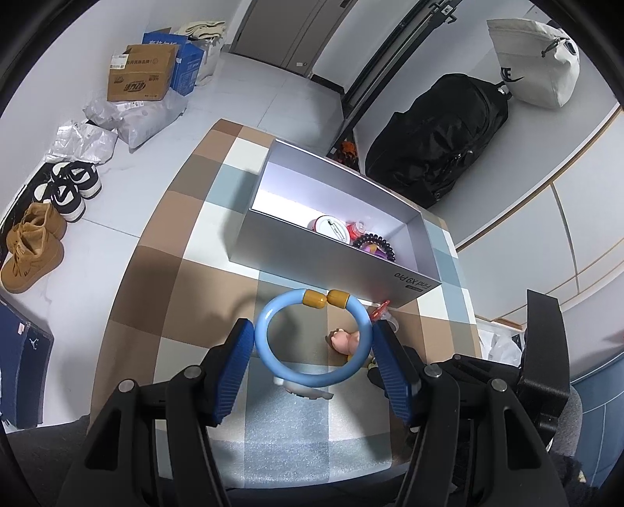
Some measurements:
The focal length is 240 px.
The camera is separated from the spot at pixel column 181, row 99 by 76.4 centimeters.
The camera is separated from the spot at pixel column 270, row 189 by 23.7 centimeters.
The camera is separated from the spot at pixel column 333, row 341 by 18.4 centimeters.
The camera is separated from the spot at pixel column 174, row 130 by 76.8 centimeters.
